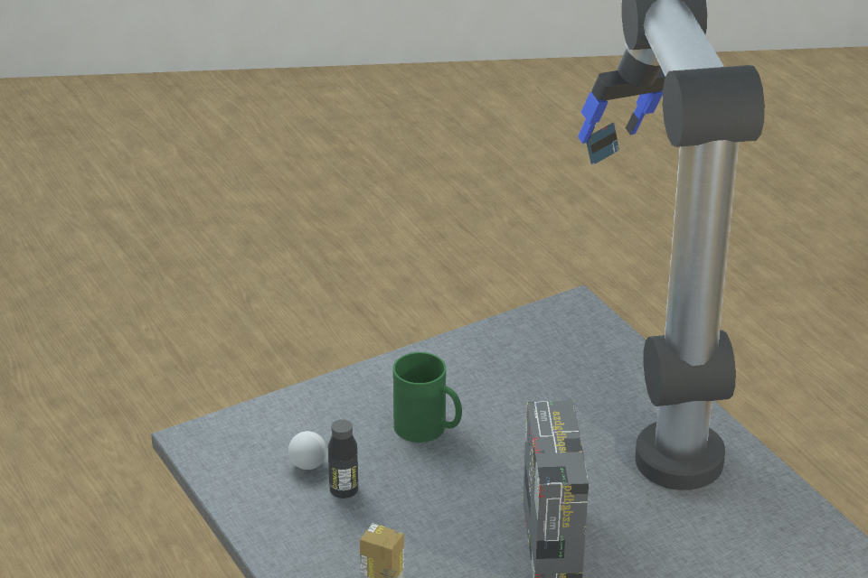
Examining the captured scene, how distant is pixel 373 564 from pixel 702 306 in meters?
0.586

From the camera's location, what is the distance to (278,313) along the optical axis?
423.6cm

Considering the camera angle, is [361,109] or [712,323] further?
[361,109]

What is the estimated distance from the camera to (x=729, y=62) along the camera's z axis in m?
5.226

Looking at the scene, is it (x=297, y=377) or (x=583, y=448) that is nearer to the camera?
(x=583, y=448)

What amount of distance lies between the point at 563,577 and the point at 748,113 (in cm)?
68.0

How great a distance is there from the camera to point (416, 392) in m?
2.759

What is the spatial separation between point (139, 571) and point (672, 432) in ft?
4.210

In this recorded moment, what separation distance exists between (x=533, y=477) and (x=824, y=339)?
178.9 centimetres

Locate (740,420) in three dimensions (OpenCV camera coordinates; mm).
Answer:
(647, 277, 3929)

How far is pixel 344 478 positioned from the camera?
268.9cm

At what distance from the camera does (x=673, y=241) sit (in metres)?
2.554

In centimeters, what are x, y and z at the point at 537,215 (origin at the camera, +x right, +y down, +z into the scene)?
(25.4, -18.1, 457.7)

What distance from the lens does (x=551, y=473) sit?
8.117 ft

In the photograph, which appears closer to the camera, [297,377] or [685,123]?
[685,123]

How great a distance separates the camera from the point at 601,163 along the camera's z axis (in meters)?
4.781

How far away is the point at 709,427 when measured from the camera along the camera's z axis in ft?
9.158
